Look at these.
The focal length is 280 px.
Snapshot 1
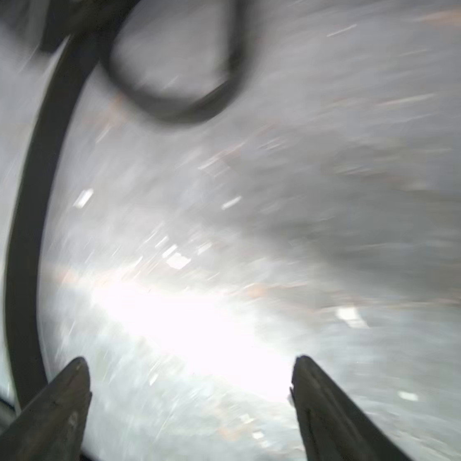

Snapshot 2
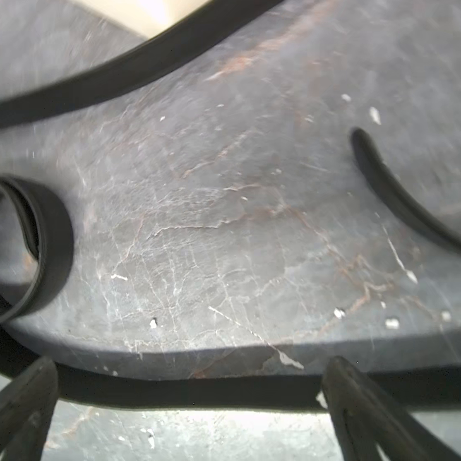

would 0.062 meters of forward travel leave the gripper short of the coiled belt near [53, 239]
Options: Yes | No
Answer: Yes
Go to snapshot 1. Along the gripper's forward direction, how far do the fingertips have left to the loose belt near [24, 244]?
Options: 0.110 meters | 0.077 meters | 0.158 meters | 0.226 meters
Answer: 0.158 meters
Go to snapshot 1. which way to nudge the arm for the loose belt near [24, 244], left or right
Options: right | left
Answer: left
